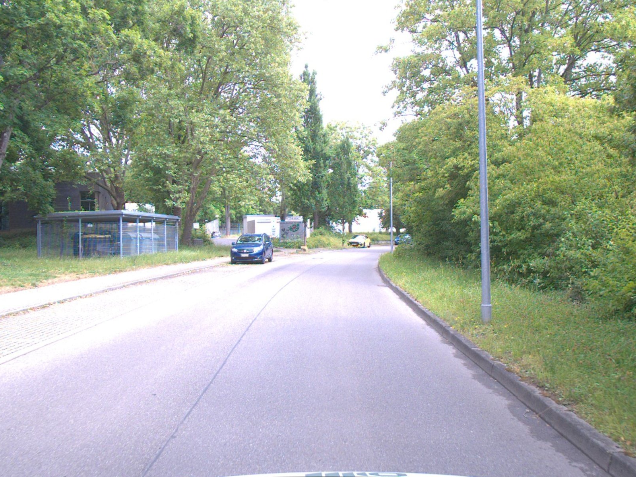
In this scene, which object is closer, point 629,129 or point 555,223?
point 629,129

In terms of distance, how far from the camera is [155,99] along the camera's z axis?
40985 millimetres

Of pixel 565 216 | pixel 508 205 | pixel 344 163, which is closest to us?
pixel 565 216

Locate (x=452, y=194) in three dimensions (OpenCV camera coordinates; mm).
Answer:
(4855, -1522, 23126)

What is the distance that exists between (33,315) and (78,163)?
2054cm

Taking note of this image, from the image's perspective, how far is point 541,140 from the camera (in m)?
15.4

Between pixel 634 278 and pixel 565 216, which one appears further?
pixel 565 216

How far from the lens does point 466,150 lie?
2025 centimetres

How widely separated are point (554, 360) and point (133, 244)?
2938cm

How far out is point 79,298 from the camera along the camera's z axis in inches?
605

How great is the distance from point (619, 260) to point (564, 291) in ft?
5.30

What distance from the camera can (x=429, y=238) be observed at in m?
33.7

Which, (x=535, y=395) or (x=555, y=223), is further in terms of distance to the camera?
(x=555, y=223)

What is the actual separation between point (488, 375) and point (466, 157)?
1311 centimetres

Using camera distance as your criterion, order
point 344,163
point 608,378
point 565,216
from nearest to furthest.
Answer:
1. point 608,378
2. point 565,216
3. point 344,163

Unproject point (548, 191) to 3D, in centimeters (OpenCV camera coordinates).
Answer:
(523, -102, 1454)

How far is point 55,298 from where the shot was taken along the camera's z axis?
50.0 feet

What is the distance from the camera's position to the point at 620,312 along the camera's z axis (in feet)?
34.3

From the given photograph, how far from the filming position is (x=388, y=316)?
500 inches

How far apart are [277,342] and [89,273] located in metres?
15.0

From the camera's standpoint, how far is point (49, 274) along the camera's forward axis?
21212 mm

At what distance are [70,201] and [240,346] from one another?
177ft

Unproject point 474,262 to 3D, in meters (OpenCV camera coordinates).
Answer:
(5.11, 0.77, 20.97)
